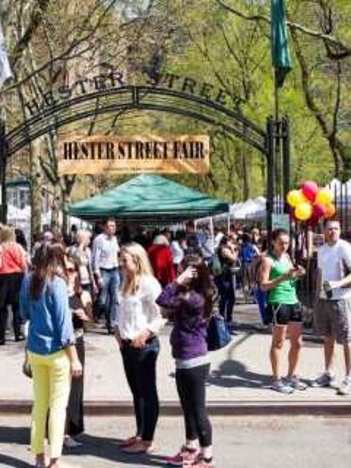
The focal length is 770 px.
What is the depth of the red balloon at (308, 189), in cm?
1088.7
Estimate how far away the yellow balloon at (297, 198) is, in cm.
1082.0
